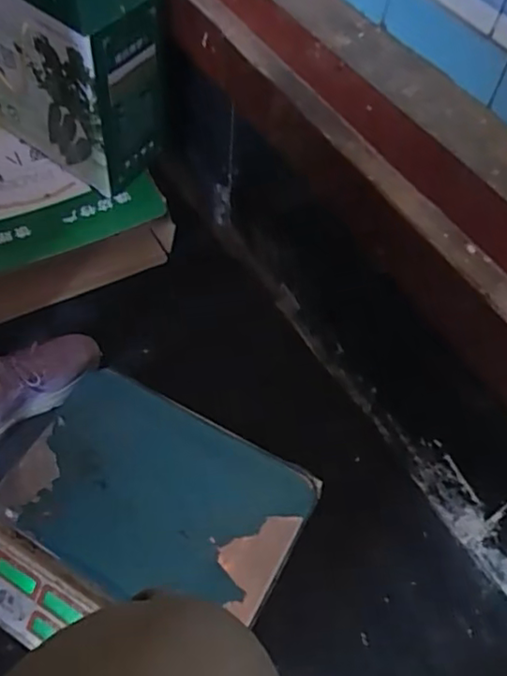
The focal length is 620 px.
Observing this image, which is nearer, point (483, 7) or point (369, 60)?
point (483, 7)

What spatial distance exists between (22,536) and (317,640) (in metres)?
0.362

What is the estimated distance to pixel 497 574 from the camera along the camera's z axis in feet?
2.447

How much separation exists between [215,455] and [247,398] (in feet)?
0.575

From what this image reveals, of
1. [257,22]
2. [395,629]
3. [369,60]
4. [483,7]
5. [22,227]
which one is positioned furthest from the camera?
[22,227]

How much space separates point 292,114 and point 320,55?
0.277 feet

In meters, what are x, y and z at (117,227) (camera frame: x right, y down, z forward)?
(-0.201, -0.162, 0.894)

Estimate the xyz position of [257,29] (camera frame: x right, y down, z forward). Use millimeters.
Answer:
(3, -333, 663)

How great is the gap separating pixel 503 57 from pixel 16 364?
2.045ft

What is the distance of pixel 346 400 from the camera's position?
877mm

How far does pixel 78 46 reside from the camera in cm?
67.1

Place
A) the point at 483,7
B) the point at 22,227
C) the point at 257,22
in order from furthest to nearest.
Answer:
the point at 22,227 → the point at 257,22 → the point at 483,7

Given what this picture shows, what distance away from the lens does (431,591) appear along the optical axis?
0.762 m

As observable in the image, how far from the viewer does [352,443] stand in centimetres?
85.0

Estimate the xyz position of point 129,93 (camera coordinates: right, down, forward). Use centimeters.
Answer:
(-16.3, -32.1, 79.4)

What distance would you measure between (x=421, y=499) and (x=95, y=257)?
61.2cm

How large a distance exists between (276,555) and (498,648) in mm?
278

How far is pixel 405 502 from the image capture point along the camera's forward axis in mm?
812

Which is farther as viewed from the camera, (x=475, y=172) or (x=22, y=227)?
(x=22, y=227)

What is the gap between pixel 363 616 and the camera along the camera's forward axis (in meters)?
0.751

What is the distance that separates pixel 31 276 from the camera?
952 millimetres

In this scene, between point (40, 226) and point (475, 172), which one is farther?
point (40, 226)

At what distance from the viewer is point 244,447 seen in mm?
729
